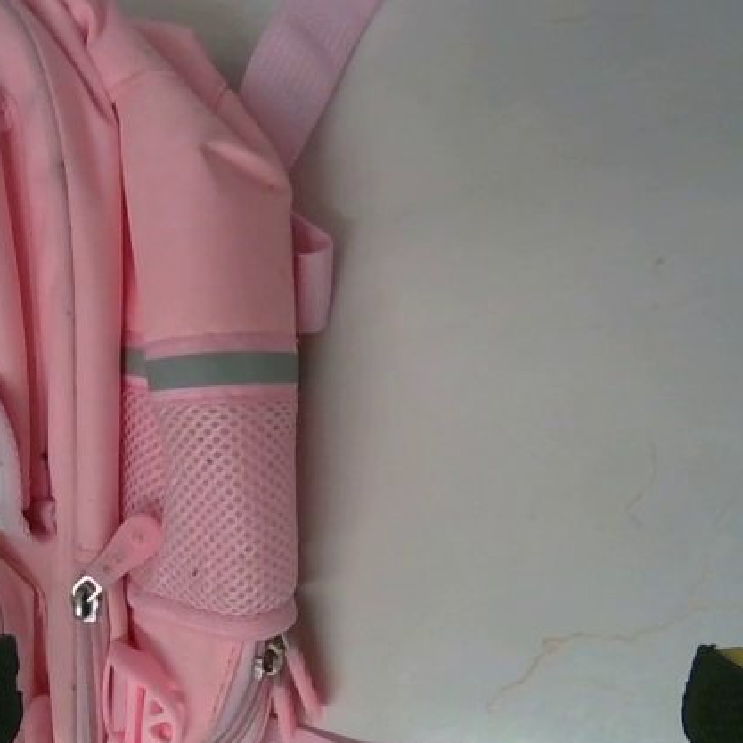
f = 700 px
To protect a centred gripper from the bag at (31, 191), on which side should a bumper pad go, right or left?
Left.

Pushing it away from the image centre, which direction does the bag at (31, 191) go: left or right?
Left.

